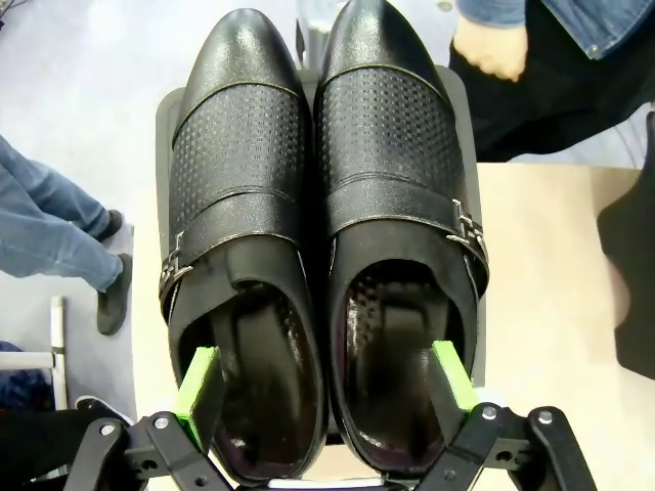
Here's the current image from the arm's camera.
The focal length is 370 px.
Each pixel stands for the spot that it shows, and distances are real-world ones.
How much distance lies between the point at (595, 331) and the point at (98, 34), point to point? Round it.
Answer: 237 centimetres
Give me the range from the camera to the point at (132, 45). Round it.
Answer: 149 centimetres
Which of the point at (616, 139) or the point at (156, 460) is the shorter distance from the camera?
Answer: The point at (156, 460)
